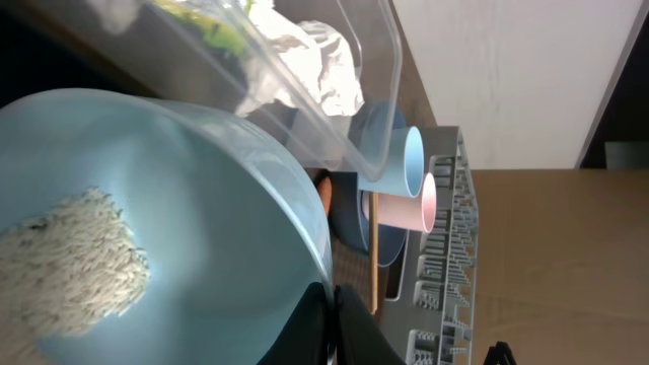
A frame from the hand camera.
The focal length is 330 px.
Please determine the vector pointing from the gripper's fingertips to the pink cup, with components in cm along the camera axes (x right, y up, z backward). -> [9.7, -0.3, -29.9]
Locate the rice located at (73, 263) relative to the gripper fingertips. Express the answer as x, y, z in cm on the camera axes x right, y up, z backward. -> [-10.1, 0.1, -3.6]
